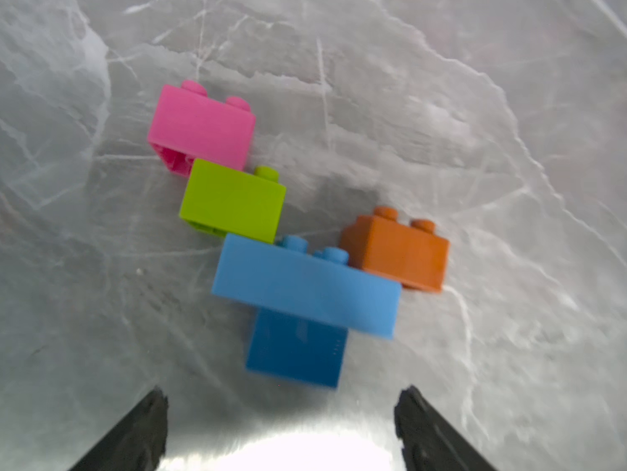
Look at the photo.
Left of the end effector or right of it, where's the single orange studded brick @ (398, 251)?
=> right
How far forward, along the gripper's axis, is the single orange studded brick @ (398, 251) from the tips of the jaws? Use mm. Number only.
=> 27
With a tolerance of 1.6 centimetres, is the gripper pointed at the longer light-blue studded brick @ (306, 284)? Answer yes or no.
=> No.
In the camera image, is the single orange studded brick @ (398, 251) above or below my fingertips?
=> Above.
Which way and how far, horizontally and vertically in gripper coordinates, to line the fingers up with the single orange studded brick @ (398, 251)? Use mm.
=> 40 right, then 40 up
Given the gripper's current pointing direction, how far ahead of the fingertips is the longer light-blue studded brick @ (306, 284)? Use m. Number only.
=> 0.014
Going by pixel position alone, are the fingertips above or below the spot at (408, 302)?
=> Below.
